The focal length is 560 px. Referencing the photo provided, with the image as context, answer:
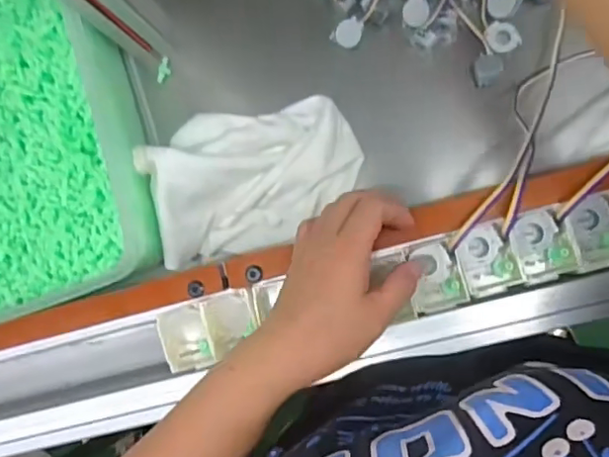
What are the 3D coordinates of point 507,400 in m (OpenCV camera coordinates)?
(0.097, 0.082, 0.267)

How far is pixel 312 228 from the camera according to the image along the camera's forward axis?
1.217 ft

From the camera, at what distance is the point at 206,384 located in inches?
13.28

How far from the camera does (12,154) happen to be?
53.5cm

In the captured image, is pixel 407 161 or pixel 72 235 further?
pixel 407 161

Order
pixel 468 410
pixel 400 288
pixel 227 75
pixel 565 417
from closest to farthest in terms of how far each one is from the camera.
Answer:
pixel 565 417 → pixel 468 410 → pixel 400 288 → pixel 227 75

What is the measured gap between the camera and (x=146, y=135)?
0.568 meters

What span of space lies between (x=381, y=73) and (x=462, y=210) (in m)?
0.619

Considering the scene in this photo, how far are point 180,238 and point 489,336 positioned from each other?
0.926ft

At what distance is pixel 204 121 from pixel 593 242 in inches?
13.56

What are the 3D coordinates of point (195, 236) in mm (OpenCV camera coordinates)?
(-103, 8, 530)

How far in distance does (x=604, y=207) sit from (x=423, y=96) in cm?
61.4

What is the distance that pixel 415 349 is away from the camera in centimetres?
39.6

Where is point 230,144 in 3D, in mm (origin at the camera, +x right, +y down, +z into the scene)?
(-66, -75, 503)

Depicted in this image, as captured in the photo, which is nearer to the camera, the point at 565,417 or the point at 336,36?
the point at 565,417

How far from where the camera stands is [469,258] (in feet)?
1.216

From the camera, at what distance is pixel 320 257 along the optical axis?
340 millimetres

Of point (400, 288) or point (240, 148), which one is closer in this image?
point (400, 288)

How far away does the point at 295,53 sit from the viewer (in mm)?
938

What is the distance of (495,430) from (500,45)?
365 millimetres

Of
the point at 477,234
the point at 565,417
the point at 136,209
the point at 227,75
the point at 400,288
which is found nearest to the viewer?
the point at 565,417

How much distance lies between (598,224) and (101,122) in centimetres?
38.3

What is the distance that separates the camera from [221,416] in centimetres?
32.9
